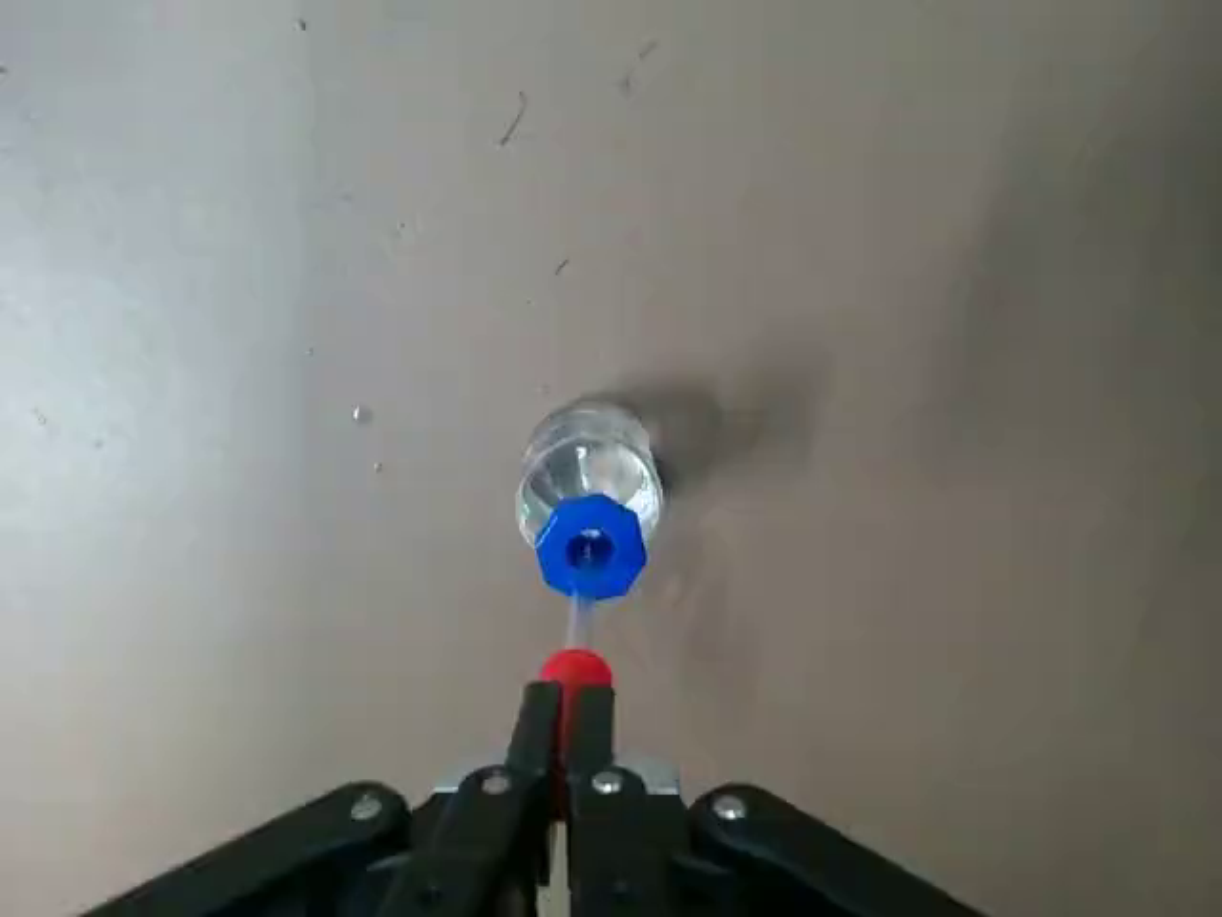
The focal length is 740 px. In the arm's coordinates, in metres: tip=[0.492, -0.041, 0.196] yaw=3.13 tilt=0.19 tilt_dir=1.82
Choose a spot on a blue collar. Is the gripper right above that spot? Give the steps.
Blue collar: at (587, 547)
Spot straight below the gripper: (574, 550)
Error right in the image ≈ 0.004 m
Error up in the image ≈ -0.002 m
Image right, in the arm's axes = (cos(yaw), sin(yaw)) = (cos(3.13), sin(3.13)) = (-1.000, 0.012)
Image up, in the arm's axes = (-sin(yaw), cos(yaw)) = (-0.012, -1.000)
Move = error right × image right + error up × image up = 0.004 × (-1.000, 0.012) + (-0.002) × (-0.012, -1.000) = (-0.004, 0.002) m
Target = tip + move = (0.492, -0.041) + (-0.004, 0.002) = (0.488, -0.039) m
Distance to move = √((-0.004)² + 0.002²) = 0.004 m
Lined up (within 0.02 m)? 0.004 < 0.02, so yes
